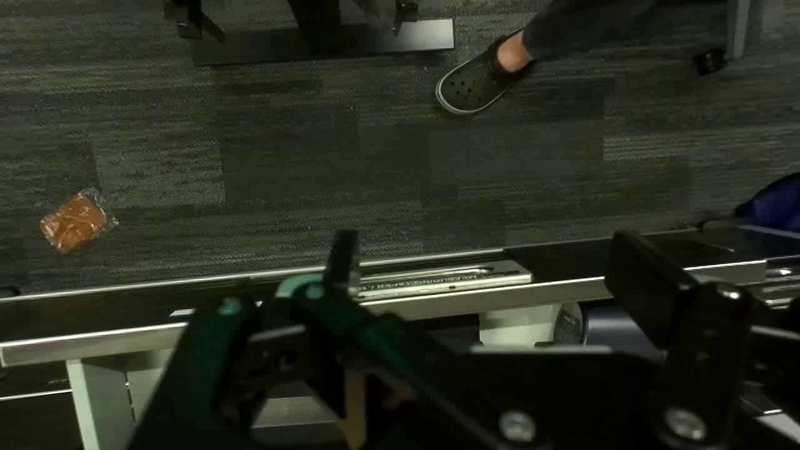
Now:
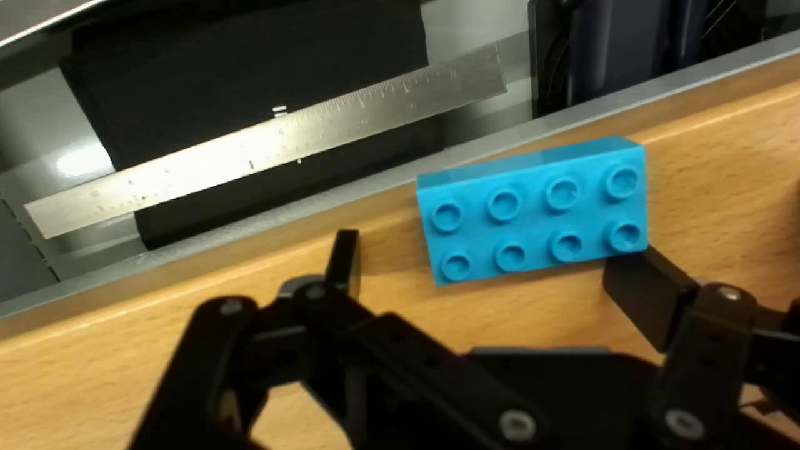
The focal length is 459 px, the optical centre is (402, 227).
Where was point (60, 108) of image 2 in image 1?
hidden
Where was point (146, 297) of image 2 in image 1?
out of view
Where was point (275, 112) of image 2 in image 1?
hidden
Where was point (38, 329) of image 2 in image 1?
out of view
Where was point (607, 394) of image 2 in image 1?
on the gripper
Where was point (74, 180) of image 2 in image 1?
hidden
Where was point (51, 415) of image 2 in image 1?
out of view
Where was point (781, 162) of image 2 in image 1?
out of view
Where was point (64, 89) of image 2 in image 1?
hidden
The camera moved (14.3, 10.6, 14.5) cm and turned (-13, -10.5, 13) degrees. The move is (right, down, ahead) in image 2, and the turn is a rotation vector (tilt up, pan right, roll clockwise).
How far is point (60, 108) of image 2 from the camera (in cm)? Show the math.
In image 1: hidden, so can't triangulate
Depth by eye ≈ 29.2 cm
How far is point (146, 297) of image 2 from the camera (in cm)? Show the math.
In image 1: out of view, so can't triangulate
Depth by eye ≈ 17.2 cm
